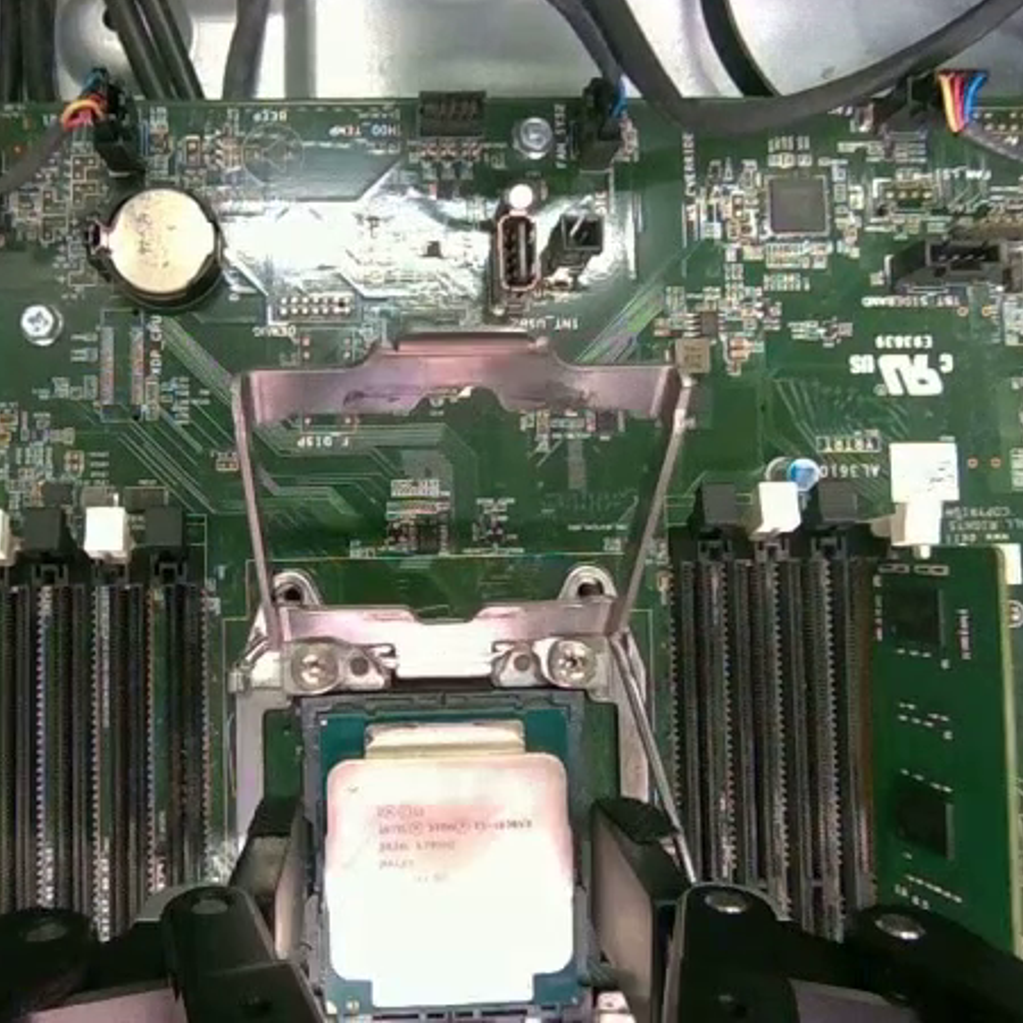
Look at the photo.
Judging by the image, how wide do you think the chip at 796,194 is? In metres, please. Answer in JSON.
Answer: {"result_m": 0.012}
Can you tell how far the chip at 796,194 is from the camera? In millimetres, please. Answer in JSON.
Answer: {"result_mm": 175}
